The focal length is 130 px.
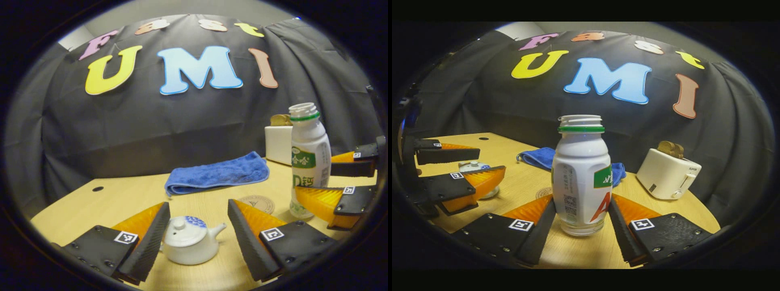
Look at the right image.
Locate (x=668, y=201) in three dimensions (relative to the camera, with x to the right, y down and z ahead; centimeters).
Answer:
(24.2, 17.1, 29.6)

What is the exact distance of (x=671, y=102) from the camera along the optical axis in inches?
16.31

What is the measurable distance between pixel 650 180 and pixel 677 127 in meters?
0.280

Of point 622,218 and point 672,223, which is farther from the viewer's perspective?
point 622,218

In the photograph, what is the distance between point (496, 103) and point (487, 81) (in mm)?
199

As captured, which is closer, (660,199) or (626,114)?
(660,199)

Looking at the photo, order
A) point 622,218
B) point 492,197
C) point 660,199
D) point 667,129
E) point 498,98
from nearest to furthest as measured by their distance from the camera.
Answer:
point 622,218 < point 492,197 < point 660,199 < point 667,129 < point 498,98

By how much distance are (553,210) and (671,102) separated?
541 mm

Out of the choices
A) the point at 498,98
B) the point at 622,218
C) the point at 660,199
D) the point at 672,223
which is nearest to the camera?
the point at 672,223

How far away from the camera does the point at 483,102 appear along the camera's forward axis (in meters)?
0.593

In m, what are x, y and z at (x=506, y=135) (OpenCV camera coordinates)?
(-0.452, -0.074, 0.667)

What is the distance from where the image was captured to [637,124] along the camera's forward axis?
0.475 metres

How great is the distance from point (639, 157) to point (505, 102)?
745mm

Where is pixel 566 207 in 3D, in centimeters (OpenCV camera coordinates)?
(-1.8, 6.4, 10.8)

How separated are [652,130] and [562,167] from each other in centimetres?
46.0

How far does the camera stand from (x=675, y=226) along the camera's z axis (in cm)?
5.5

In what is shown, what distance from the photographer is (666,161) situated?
290 mm

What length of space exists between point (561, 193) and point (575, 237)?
95 mm

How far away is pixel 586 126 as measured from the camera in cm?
10.1

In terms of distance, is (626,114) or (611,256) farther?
(626,114)

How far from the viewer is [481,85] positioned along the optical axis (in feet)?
1.798

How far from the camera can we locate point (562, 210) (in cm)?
11.1

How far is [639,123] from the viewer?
18.56 inches
